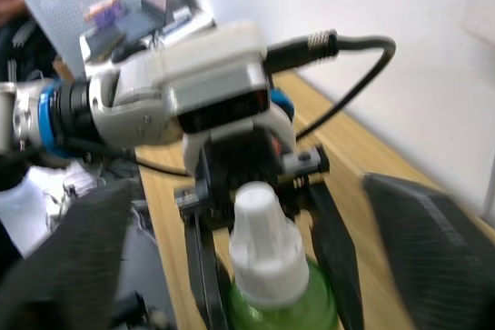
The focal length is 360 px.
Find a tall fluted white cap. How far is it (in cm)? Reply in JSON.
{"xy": [266, 246], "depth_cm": 10.9}
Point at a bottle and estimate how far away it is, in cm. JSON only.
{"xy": [282, 305], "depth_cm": 11.7}
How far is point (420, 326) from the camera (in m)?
0.074
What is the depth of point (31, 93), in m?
0.257
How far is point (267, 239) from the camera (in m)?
0.108
